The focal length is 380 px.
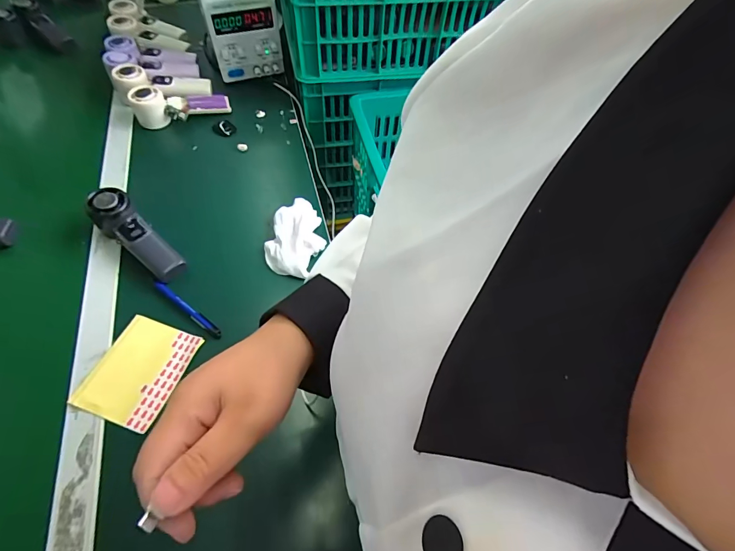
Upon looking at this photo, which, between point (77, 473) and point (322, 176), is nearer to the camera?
point (77, 473)

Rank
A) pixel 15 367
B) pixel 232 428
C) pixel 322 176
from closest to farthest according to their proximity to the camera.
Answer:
pixel 232 428, pixel 15 367, pixel 322 176

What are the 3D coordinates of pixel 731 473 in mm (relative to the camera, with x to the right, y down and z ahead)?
(105, 57, 110)

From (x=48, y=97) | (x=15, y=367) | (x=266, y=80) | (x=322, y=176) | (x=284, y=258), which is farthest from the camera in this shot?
(x=48, y=97)

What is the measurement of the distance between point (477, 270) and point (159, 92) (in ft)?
2.454

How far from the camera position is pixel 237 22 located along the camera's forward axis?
2.310 ft

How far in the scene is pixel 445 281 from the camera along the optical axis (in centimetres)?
17.2

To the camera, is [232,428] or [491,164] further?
[232,428]

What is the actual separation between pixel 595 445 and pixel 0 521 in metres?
0.828

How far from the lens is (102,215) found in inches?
20.73

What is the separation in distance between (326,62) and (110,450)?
69.8cm

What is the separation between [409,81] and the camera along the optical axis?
74.4 cm

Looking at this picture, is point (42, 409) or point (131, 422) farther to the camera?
point (42, 409)

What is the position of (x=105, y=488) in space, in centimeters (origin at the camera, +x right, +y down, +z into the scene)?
(-27.1, 22.1, 39.8)

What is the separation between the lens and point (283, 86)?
0.765m

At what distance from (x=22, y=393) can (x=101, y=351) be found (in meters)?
0.323

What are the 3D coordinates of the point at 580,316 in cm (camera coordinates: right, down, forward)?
(7.0, 1.4, 12.6)

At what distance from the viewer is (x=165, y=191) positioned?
2.007 ft

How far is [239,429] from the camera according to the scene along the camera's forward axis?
197 millimetres

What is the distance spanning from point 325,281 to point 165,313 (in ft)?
1.081

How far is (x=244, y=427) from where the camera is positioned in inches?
7.83

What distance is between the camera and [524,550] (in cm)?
13.4

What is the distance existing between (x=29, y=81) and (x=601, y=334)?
1.620 meters
